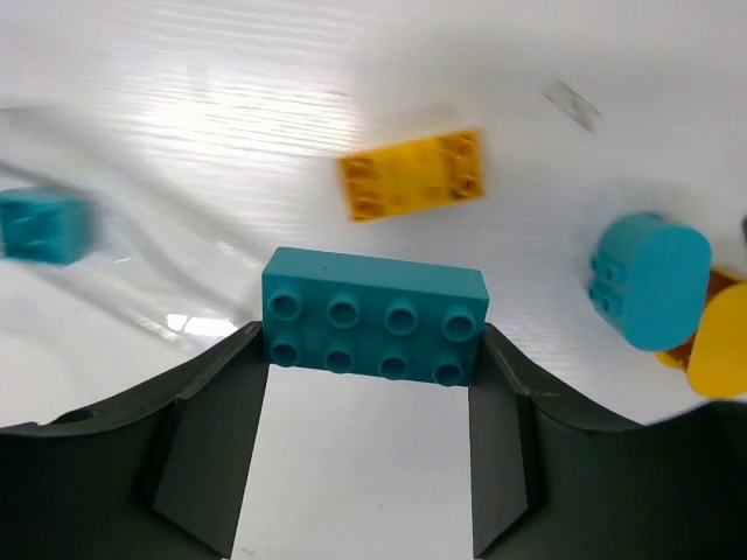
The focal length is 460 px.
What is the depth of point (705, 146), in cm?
21.9
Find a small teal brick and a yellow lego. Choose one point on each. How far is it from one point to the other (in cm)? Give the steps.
Small teal brick: at (341, 314), depth ≈ 12.7 cm
Yellow lego: at (434, 172), depth ≈ 20.6 cm
Gap across the image ≈ 6.9 cm
Depth gap = 20.6 - 12.7 = 7.9 cm
Straight-line distance = √(gap across the image² + depth gap²) = √(6.9² + 7.9²) = 10.5 cm
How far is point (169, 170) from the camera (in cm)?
22.4
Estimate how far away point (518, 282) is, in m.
0.24
